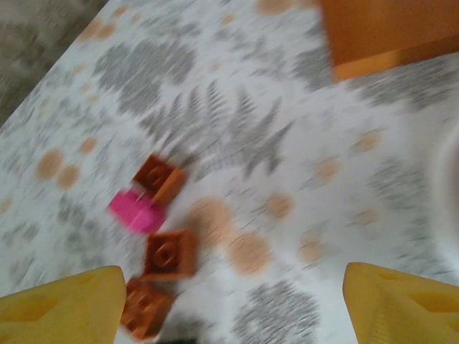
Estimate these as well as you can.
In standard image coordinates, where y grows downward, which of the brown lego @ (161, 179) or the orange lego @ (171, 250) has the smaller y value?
the brown lego
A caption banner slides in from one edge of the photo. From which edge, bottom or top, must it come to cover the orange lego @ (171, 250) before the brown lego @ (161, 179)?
bottom
